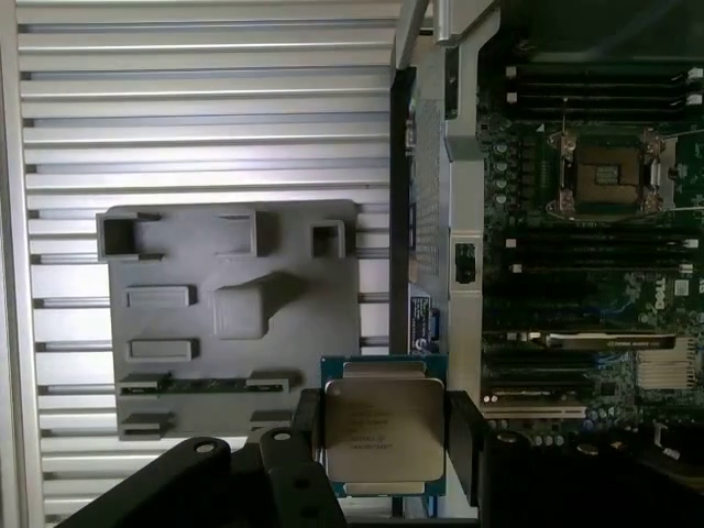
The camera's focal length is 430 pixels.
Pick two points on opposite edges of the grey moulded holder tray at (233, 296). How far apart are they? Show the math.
Real size ≈ 21.4 cm
Edge pixels: (112, 323), (358, 314)
Size in the image = √((358 - 112)² + (323 - 314)²) = 246 px
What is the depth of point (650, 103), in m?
0.355
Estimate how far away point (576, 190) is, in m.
0.358
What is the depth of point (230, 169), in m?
0.374
